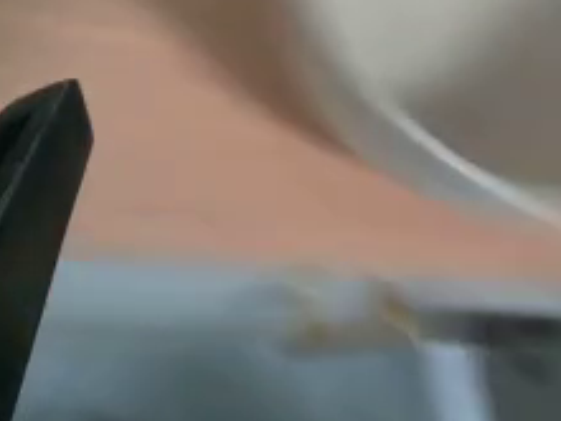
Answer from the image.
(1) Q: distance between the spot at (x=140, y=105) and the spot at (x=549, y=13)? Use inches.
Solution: That's roughly 5.2 inches.
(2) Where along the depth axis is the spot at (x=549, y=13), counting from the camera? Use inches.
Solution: 10.2 inches, roughly.
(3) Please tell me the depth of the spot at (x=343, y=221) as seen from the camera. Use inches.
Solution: I'd say 10.5 inches.
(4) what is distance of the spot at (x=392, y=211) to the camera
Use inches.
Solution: About 10.8 inches from the camera.
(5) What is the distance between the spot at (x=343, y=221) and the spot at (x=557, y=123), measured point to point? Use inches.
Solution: Somewhere around 2.9 inches.
